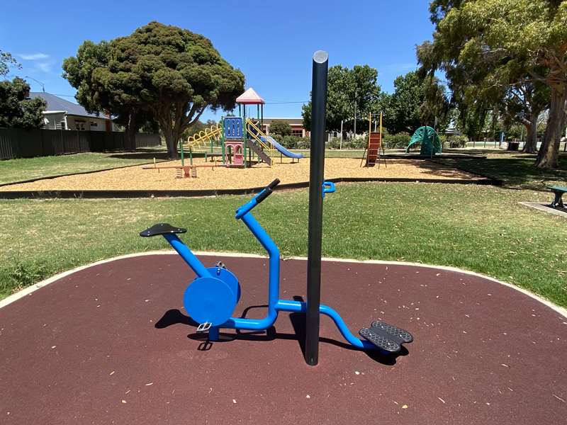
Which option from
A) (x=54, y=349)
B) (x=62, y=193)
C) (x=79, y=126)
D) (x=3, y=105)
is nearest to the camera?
(x=54, y=349)

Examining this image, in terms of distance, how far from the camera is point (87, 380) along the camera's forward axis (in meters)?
2.30

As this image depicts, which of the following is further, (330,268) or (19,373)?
(330,268)

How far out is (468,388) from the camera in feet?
7.32

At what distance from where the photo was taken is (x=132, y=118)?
107 ft

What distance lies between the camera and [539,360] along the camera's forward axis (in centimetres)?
249

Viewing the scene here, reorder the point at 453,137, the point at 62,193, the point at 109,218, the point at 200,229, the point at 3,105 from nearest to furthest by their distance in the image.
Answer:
the point at 200,229, the point at 109,218, the point at 62,193, the point at 3,105, the point at 453,137

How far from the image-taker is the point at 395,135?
156ft

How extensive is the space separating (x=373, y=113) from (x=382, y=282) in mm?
50133

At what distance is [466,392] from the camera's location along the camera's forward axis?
86.5 inches

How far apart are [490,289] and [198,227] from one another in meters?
4.49

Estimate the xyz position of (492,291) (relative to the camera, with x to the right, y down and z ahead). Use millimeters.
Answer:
(2192, 830, 3602)

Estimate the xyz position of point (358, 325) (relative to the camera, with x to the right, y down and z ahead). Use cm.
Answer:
(65, 98, 298)

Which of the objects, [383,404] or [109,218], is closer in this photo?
[383,404]

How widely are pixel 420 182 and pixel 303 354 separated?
10.1 metres

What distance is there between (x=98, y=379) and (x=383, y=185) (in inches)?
378

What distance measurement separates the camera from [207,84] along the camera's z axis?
22.6 m

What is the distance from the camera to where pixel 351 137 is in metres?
54.7

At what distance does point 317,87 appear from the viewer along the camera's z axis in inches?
77.6

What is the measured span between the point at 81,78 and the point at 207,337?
36046mm

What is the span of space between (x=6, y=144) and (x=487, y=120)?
227ft

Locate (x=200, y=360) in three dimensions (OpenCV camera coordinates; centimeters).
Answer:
(-61, 108, 250)
